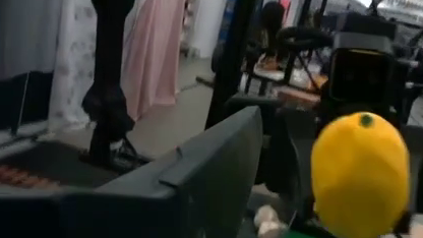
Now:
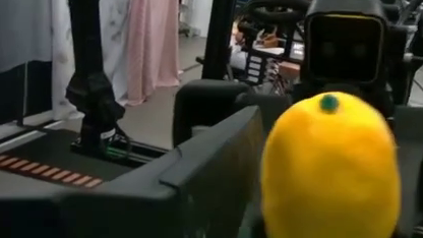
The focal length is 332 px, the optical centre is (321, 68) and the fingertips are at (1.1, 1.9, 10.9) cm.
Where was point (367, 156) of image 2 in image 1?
[391, 157]
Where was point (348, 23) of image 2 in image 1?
[365, 57]
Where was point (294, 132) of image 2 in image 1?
[340, 139]
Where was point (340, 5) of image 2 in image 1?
[359, 42]
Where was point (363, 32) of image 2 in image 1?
[376, 64]
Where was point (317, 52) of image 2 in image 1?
[339, 78]
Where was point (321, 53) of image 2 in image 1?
[343, 79]
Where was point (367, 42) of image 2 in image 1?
[379, 72]
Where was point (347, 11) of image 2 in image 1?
[365, 48]
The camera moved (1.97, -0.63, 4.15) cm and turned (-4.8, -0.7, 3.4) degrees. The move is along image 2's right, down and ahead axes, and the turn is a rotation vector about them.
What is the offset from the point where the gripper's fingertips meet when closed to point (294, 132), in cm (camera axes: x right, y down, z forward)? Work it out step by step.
Match in image 1: (340, 139)
Lens distortion: small
Corrected for the turn = (340, 139) rotated by (4.8, 0.7, -3.4) degrees = (347, 109)
Shift in x = 347 − 294 = 53 px
Pixels from centre = 347 − 321 = 26 px
Depth = (focal length × move right − pixels from centre × move ahead) ÷ shift = (332 × 1.97 − 26 × 4.15) ÷ 53 = (654.04 − 107.9) ÷ 53 = 546.14 ÷ 53 = 10.3 cm
Right of the camera = (x − centre x) × depth ÷ focal length = (294 − 321) × 10.3 ÷ 332 = -0.8 cm
Down from the camera = (y − centre y) × depth ÷ focal length = (132 − 68) × 10.3 ÷ 332 = 2.0 cm
From the fingertips = (right, down, depth) − fingertips = (-0.8, 2.0, 10.3) − (1.1, 1.9, 10.9) = (-1.9, 0.1, -0.6) cm
If I closed now, would that point be between the fingertips? yes
